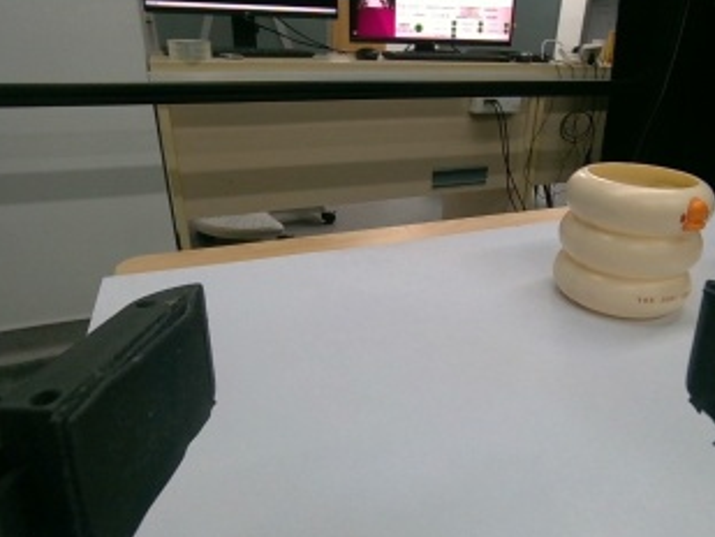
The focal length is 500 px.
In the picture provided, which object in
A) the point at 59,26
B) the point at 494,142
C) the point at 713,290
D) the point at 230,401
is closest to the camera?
the point at 713,290

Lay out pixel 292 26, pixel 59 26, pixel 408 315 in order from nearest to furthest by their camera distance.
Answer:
pixel 408 315
pixel 59 26
pixel 292 26

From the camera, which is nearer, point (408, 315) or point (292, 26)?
point (408, 315)

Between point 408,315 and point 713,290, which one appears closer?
point 713,290

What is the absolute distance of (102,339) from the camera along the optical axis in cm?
7.2

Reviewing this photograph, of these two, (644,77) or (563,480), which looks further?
(644,77)

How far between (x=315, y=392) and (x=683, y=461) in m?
0.194

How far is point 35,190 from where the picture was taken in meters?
1.297

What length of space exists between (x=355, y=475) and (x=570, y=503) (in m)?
0.098

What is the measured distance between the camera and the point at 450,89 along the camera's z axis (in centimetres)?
122.0

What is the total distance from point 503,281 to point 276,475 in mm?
263

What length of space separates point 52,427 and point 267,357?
0.889 ft

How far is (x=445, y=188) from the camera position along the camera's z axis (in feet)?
5.568

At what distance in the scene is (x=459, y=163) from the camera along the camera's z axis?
166.4cm

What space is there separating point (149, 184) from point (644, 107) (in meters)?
1.397

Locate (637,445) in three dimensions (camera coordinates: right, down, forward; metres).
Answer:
(0.144, 0.091, 0.246)

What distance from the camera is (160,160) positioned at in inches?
53.24

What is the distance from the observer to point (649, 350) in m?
0.323

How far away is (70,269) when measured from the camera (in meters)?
1.398

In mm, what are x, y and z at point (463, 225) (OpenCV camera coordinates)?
(131, -53, 609)

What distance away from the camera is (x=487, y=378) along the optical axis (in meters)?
0.299

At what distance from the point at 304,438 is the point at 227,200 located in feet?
4.344

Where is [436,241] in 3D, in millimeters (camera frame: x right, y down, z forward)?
(81, -27, 508)
